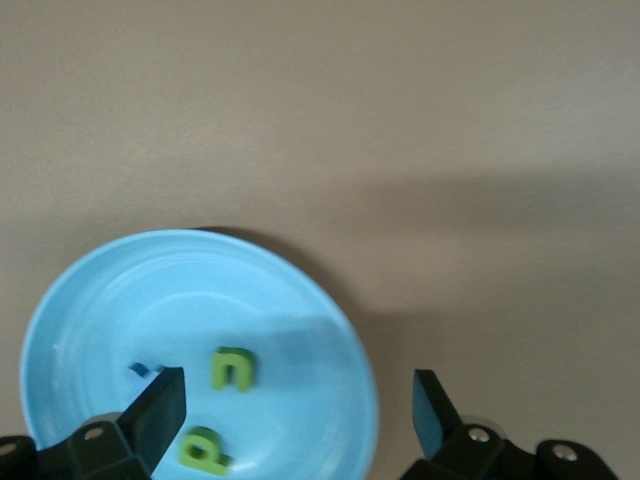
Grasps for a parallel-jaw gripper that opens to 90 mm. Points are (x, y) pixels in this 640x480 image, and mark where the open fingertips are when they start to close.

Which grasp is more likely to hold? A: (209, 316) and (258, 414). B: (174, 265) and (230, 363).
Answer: A

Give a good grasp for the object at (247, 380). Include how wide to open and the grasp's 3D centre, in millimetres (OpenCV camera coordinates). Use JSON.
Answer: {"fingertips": [[198, 363], [272, 371]], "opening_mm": 44, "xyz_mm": [-51, 72, 225]}

